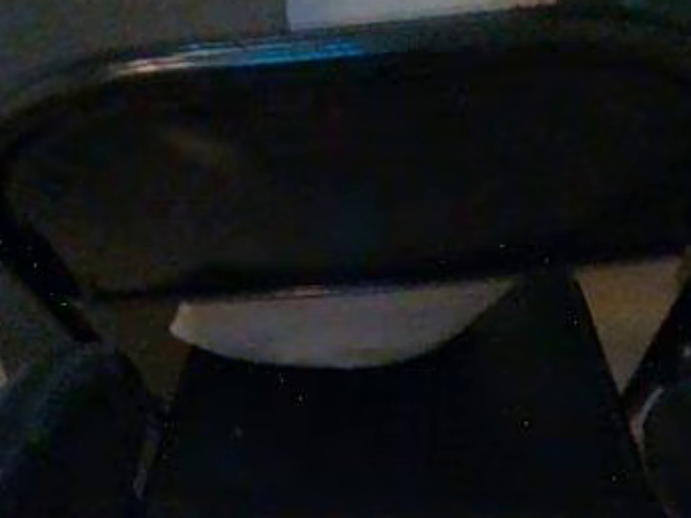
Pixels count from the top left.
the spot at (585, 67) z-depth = 14 inches
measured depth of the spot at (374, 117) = 15 inches
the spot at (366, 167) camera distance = 17 inches
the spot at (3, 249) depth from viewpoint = 18 inches
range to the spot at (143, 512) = 24 inches
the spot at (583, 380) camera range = 25 inches
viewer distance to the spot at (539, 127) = 16 inches
